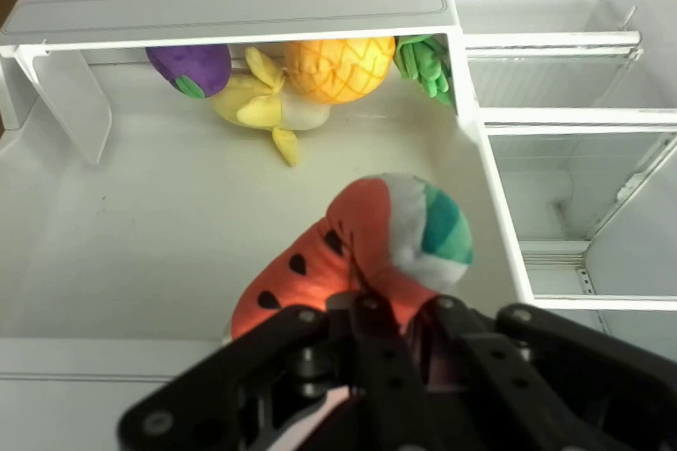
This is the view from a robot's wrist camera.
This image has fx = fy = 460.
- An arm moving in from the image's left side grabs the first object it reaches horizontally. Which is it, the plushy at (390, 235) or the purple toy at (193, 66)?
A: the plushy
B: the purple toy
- B
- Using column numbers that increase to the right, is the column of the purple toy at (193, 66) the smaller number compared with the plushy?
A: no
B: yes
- B
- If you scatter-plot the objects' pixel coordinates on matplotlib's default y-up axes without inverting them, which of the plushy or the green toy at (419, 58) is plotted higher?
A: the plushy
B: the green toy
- A
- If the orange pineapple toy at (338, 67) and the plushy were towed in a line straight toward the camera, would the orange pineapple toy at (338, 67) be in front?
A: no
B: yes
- A
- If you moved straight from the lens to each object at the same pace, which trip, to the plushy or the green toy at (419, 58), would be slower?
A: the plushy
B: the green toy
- B
